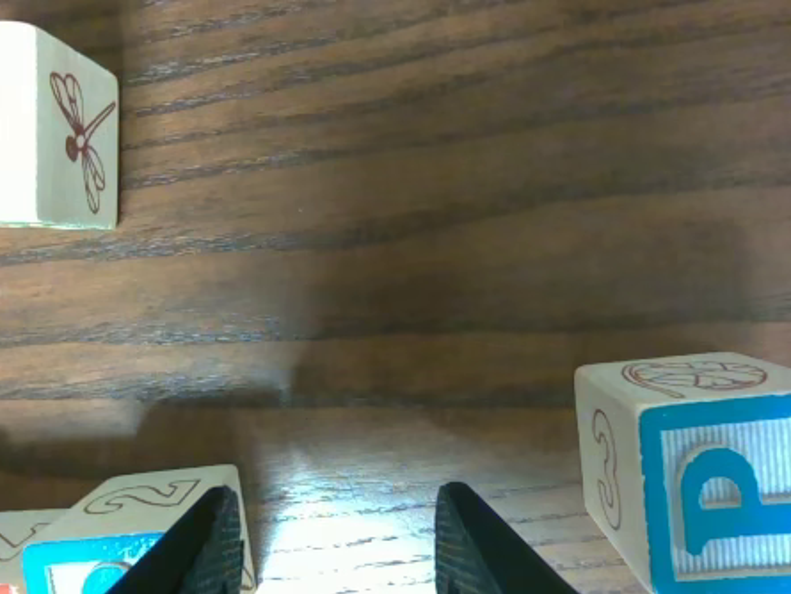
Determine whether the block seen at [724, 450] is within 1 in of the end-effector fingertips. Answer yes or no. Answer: no
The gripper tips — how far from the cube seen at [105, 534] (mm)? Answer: 38
